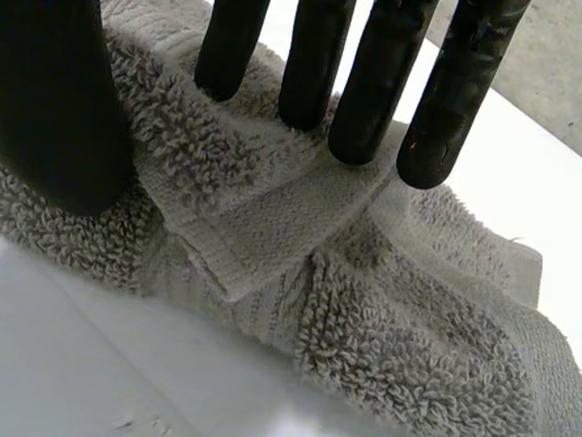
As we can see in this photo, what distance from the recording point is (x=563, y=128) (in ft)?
1.810

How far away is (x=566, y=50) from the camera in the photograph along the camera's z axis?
52.4cm

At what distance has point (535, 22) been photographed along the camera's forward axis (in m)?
0.526

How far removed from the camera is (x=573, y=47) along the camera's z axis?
520 millimetres

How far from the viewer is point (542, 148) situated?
1.634ft

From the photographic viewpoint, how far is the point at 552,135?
557 mm
